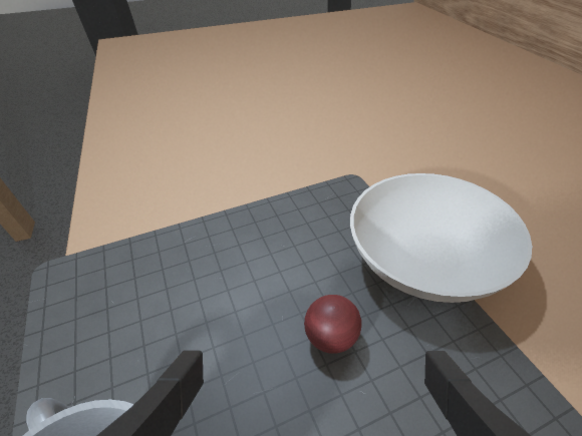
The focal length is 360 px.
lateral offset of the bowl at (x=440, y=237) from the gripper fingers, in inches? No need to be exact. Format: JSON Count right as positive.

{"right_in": 5}

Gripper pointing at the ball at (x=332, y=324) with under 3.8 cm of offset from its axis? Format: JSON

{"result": true}

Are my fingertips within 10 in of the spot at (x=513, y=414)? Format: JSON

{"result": true}

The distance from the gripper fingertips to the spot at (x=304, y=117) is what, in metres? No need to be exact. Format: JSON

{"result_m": 0.45}

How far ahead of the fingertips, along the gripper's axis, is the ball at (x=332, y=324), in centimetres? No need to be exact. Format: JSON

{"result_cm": 9}

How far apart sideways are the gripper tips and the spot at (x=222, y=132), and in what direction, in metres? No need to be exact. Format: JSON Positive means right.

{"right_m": -0.13}

